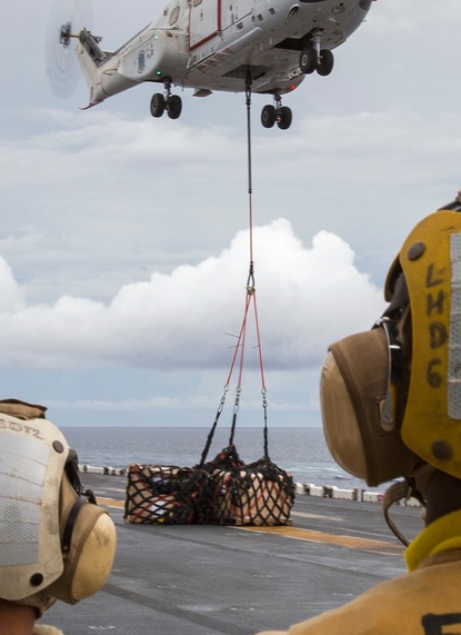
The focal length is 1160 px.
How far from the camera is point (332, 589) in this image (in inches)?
503

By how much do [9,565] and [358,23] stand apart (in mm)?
18141

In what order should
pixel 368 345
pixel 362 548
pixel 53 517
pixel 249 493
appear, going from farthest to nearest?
pixel 249 493
pixel 362 548
pixel 53 517
pixel 368 345

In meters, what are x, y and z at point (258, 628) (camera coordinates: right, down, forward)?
(0.25, 2.77, 10.34)

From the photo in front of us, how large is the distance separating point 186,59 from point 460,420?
2105cm

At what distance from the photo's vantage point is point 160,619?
1070 cm

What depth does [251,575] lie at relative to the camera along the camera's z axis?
1385cm

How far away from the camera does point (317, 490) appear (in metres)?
32.4

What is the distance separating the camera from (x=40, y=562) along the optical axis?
2471 mm

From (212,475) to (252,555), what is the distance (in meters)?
5.38

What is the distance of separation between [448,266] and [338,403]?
0.91 feet

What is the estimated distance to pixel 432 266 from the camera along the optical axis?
170 centimetres

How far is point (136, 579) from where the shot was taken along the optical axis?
1330cm

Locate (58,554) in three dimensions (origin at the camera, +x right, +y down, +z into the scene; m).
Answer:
(-0.36, 0.51, 2.53)

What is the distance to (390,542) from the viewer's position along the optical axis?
18.2 metres

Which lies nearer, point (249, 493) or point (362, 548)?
point (362, 548)

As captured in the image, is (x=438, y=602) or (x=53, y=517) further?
(x=53, y=517)

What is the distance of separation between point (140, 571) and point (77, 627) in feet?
12.6

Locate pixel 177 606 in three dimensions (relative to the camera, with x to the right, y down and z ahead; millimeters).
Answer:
(-513, 2836, 11491)

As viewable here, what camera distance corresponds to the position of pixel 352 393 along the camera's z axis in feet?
5.81

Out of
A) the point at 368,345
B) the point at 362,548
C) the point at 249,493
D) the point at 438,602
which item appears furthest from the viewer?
the point at 249,493

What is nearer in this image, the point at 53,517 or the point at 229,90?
the point at 53,517

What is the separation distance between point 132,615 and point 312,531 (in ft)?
32.2
